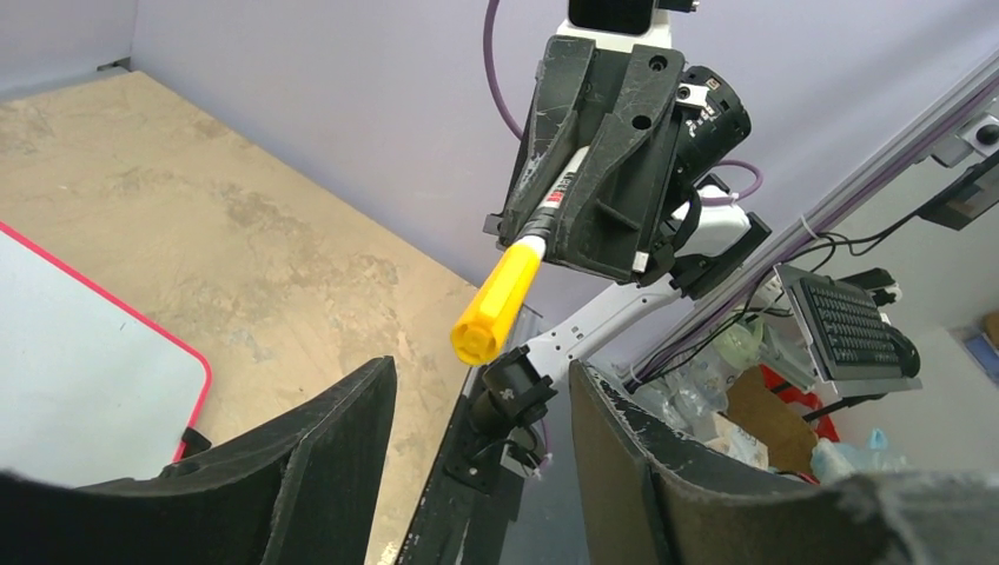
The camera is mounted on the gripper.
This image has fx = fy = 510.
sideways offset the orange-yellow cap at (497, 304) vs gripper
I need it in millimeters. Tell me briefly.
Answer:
Maybe 6 millimetres right.
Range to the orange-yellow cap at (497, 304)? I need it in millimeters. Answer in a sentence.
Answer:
That's 117 millimetres.
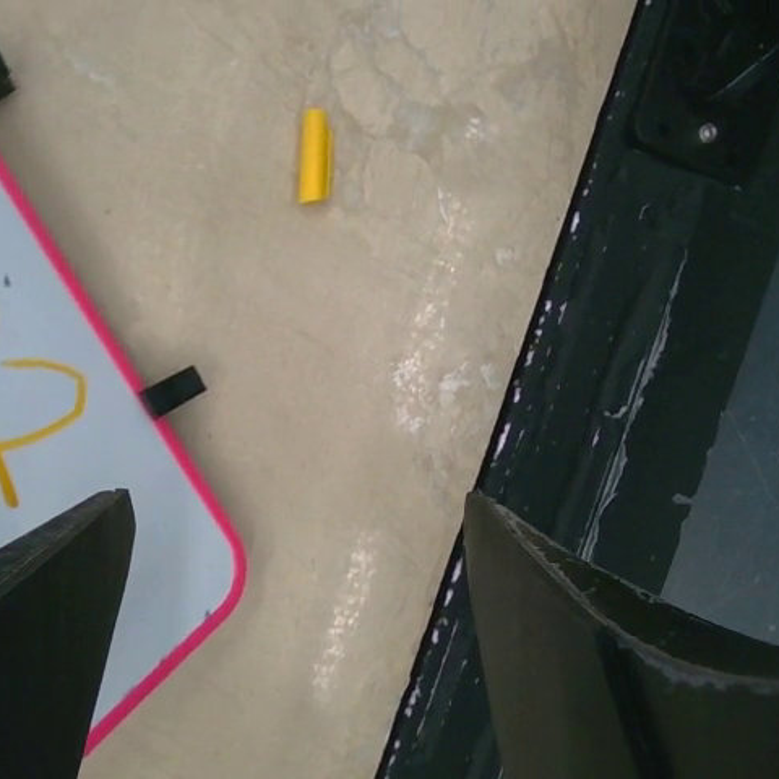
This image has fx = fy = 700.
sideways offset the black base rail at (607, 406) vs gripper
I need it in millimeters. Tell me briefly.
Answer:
Maybe 148 millimetres right.
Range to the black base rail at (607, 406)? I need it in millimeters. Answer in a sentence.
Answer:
That's 352 millimetres.
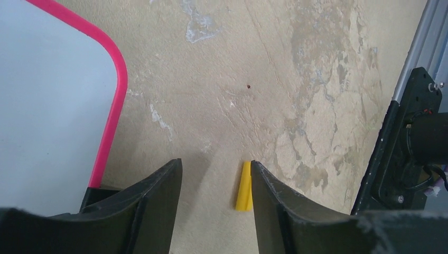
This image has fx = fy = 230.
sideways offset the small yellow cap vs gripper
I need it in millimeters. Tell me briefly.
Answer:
Maybe 23 millimetres right.
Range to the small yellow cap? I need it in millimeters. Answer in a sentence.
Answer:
That's 194 millimetres.
